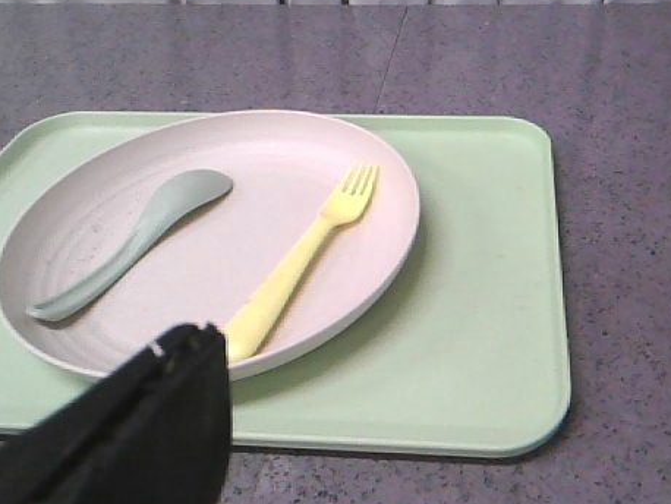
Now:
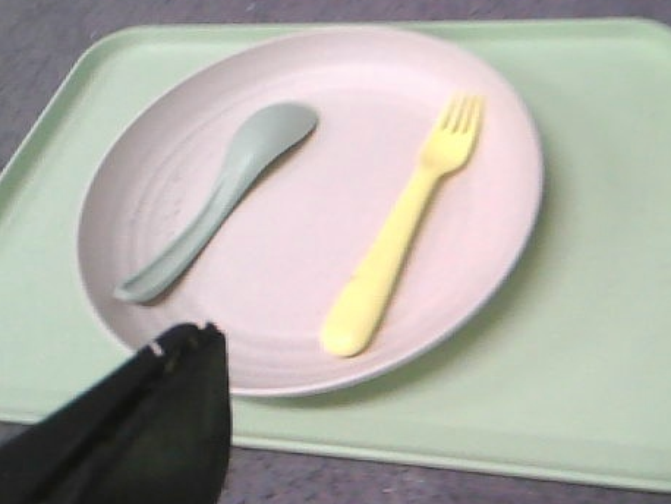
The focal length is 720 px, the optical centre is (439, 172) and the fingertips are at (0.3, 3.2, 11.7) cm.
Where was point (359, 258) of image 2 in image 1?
[256, 287]
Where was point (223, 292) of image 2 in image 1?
[127, 317]
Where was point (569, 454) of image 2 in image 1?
[419, 437]
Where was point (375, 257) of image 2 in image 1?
[270, 286]
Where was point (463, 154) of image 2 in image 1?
[358, 211]
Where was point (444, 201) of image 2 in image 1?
[337, 246]
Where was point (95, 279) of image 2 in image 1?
[10, 301]
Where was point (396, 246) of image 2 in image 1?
[289, 278]
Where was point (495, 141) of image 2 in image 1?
[385, 202]
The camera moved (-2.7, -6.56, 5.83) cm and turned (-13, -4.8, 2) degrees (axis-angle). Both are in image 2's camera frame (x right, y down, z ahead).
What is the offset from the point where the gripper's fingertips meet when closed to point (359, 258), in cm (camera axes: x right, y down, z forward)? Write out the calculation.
Same point in image 1: (256, 287)
Lens distortion: small
With the camera's turn undone = (256, 287) rotated by (13, 4.8, -2) degrees = (322, 127)
Parallax in y = 127 - 258 = -131 px
Pixels from centre = 127 - 172 = -45 px
Depth = (focal length × move down - pixels from centre × move ahead) / parallax = (720 × (-6.56) - (-45) × 5.83) / (-131) = (-4723.2 - (-262.35)) / (-131) = -4460.85 / (-131) = 34.1 cm
Right of the camera = (x - centre x) × depth / focal length = (359 - 439) × 34.1 / 720 = -3.8 cm
Down from the camera = (y - centre y) × depth / focal length = (258 - 172) × 34.1 / 720 = 4.1 cm
From the fingertips = (right, down, depth) - fingertips = (-3.8, 4.1, 34.1) - (0.3, 3.2, 11.7) = (-4.1, 0.9, 22.4) cm
If I closed now, would that point be between the fingertips? no
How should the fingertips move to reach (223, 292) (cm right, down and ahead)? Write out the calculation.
Same point in image 1: (127, 317)
Lens distortion: small
With the camera's turn undone = (127, 317) rotated by (13, 4.8, -2) degrees = (204, 159)
Parallax in y = 159 - 292 = -133 px
Pixels from centre = 159 - 172 = -13 px
Depth = (focal length × move down - pixels from centre × move ahead) / parallax = (720 × (-6.56) - (-13) × 5.83) / (-133) = (-4723.2 - (-75.79)) / (-133) = -4647.41 / (-133) = 34.9 cm
Right of the camera = (x - centre x) × depth / focal length = (223 - 439) × 34.9 / 720 = -10.5 cm
Down from the camera = (y - centre y) × depth / focal length = (292 - 172) × 34.9 / 720 = 5.8 cm
From the fingertips = (right, down, depth) - fingertips = (-10.5, 5.8, 34.9) - (0.3, 3.2, 11.7) = (-10.8, 2.6, 23.2) cm
If I closed now, would that point be between the fingertips? no
